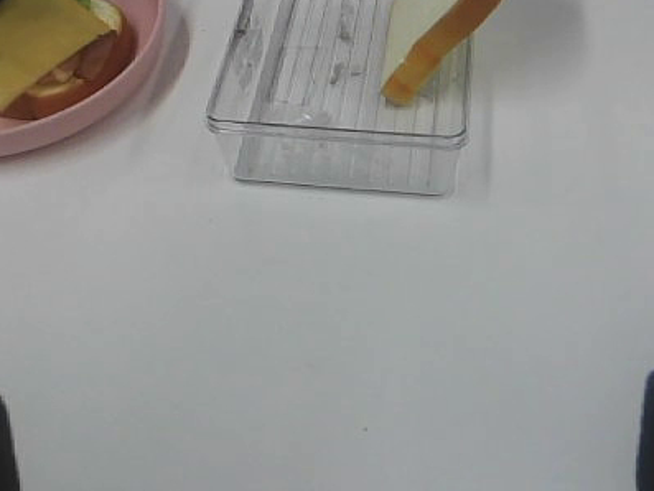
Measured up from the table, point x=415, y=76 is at 2.5 cm.
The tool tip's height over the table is 22.2 cm.
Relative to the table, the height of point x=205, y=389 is 0.0 cm.
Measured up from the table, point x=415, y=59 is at 3.5 cm.
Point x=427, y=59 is 3.6 cm above the table.
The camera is 33.6 cm above the table.
